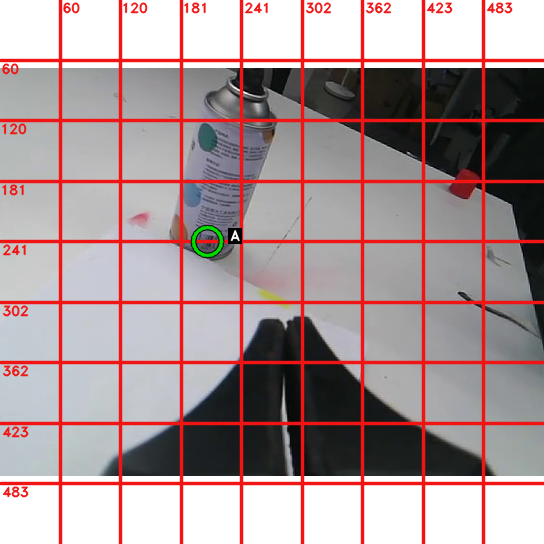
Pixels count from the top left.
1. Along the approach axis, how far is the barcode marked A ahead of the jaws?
26.5 centimeters.
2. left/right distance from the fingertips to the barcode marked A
6.5 centimeters to the left, roughly.
